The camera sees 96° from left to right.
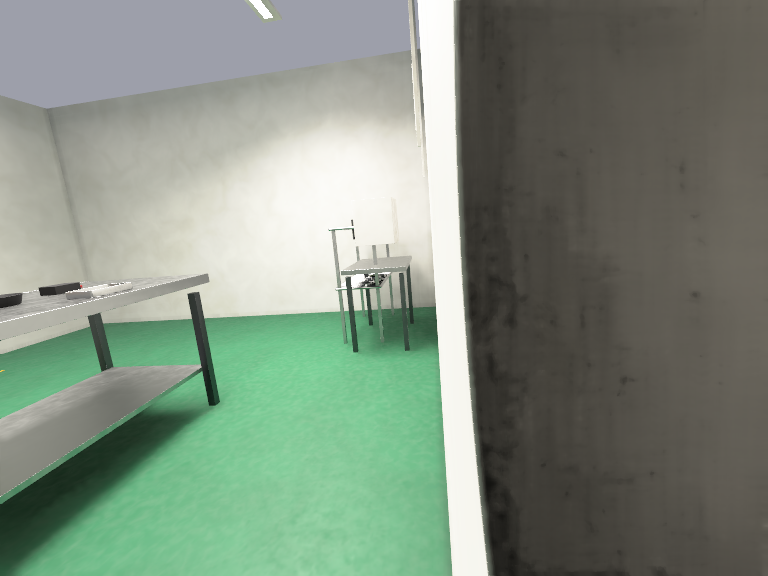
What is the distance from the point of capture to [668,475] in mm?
127

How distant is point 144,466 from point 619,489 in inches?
86.60

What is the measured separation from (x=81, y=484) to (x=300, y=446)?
102.6 centimetres

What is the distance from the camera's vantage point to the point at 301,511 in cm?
136.7

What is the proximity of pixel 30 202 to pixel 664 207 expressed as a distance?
632.5 cm

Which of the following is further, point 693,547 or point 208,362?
point 208,362

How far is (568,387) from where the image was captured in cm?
22.2

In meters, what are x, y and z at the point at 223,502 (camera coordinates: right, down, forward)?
(-0.678, 0.905, 1.449)

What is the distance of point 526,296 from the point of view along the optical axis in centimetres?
31.1

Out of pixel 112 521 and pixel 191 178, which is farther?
pixel 191 178

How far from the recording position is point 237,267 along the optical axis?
467.6 cm

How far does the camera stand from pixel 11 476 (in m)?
1.30

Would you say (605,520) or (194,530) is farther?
(194,530)

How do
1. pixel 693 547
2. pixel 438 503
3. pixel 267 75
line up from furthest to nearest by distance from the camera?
pixel 267 75, pixel 438 503, pixel 693 547

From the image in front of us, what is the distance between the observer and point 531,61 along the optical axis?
0.843ft

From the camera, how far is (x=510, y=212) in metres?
0.35

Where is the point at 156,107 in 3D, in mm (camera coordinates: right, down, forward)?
(-2917, -2314, 4400)

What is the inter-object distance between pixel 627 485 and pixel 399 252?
422.2cm

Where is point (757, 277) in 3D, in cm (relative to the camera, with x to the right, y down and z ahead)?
(9.5, -0.3, 8.8)

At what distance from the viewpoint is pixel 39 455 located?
1419 millimetres

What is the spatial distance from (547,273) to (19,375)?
4.68 meters

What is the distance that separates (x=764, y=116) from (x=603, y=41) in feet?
0.33

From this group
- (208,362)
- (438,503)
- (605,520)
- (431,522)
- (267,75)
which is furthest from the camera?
(267,75)
